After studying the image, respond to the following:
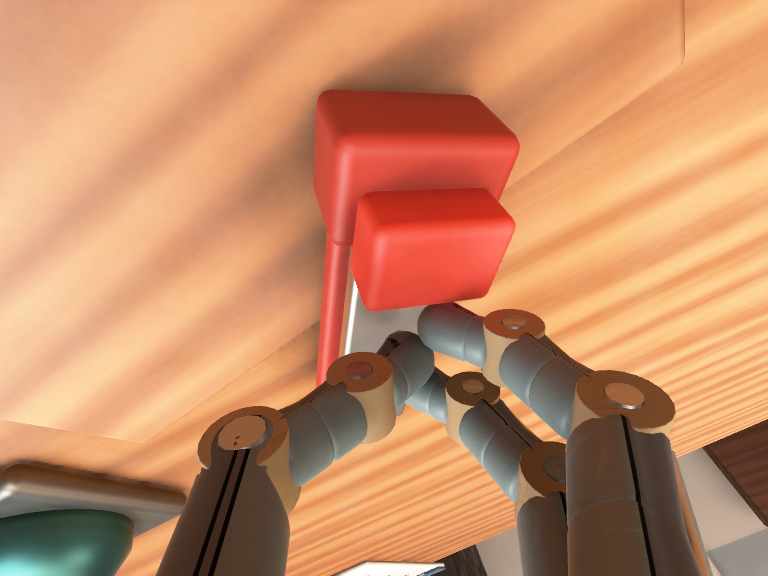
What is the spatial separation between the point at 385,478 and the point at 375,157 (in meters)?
0.355

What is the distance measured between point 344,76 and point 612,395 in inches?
3.51

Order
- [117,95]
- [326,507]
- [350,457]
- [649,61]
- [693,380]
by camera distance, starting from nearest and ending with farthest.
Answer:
[117,95], [649,61], [350,457], [326,507], [693,380]

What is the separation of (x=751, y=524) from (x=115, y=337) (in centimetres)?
269.8

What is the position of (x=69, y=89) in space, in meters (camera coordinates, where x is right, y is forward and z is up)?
(-0.065, 0.086, 0.041)

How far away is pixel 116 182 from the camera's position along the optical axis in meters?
0.102

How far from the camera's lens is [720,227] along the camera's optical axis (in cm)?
22.8

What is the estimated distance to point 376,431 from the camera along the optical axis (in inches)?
3.74

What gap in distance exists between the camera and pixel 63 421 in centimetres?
16.4

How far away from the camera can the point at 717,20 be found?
5.28 inches

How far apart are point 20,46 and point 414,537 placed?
701 millimetres

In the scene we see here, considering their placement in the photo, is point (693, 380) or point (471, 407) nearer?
point (471, 407)

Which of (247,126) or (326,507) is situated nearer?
(247,126)

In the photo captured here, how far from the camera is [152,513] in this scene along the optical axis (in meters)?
0.250

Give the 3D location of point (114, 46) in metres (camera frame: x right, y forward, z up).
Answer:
(-0.054, 0.083, 0.048)

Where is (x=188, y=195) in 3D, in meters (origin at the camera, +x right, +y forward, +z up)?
(-0.052, 0.110, 0.025)

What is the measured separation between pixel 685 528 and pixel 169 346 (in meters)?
0.152

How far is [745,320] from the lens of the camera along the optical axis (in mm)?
349

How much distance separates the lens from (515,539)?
222.6 cm

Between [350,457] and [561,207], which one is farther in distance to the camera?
[350,457]

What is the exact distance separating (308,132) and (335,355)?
0.089 metres

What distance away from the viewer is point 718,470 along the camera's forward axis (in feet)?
6.656

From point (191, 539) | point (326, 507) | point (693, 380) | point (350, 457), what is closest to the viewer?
point (191, 539)
